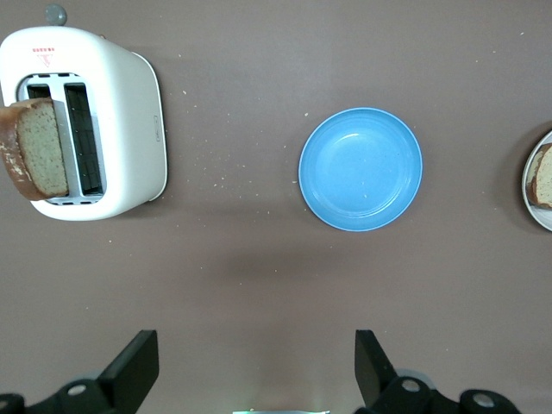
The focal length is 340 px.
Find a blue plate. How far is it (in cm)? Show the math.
Location: (360, 159)
Edge pixels: (299, 169), (422, 169)
Span in pixels = 422 − 299 = 123 px
True span ≈ 19.7 cm
Distance from the camera = focal length × true span / span in pixels = 340 × 19.7 / 123 = 54.5 cm
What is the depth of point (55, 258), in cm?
59.1
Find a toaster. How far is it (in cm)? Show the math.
Location: (102, 86)
Edge pixels: (71, 28), (98, 218)
Span in pixels = √((98 − 71)² + (218 − 28)²) = 192 px
True span ≈ 21.5 cm
Distance from the camera = focal length × true span / span in pixels = 340 × 21.5 / 192 = 38.1 cm
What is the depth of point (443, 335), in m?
0.627
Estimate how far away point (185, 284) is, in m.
0.603
